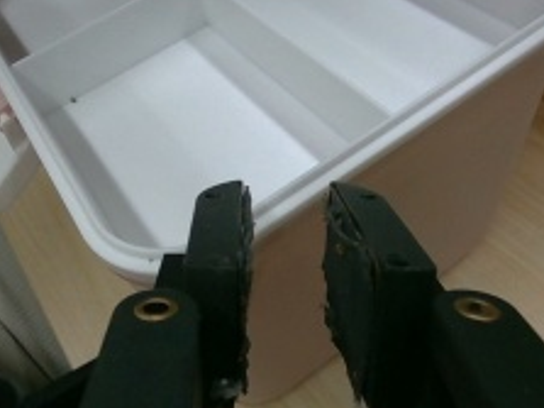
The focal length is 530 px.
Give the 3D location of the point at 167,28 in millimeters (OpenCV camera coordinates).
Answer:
(-40, -67, 198)

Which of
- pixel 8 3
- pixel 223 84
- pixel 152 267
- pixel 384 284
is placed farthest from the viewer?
pixel 8 3

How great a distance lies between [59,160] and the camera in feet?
0.446

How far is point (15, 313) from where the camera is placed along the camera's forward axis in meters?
0.368

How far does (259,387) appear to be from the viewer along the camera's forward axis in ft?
0.654

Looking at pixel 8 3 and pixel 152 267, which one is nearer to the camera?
pixel 152 267

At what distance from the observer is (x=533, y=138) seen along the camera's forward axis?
0.284 meters

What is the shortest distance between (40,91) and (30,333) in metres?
0.240

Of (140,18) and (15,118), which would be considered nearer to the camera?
(15,118)

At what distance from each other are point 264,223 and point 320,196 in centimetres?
2.5

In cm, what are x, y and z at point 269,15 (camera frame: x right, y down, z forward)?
(-0.1, -7.2, 20.2)

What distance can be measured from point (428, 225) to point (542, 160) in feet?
0.404

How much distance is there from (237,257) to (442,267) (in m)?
0.179

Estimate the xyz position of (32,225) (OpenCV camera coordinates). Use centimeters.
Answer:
(-13.6, 1.2, 29.3)

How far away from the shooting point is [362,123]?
0.154 m

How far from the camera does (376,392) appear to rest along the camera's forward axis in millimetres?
79

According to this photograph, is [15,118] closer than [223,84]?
Yes

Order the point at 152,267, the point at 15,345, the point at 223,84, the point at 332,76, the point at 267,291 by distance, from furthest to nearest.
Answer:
the point at 15,345
the point at 223,84
the point at 332,76
the point at 267,291
the point at 152,267

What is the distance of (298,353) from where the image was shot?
0.193 metres

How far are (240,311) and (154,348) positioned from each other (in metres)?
0.017

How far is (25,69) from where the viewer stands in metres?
0.174

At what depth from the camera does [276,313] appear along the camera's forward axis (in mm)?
156
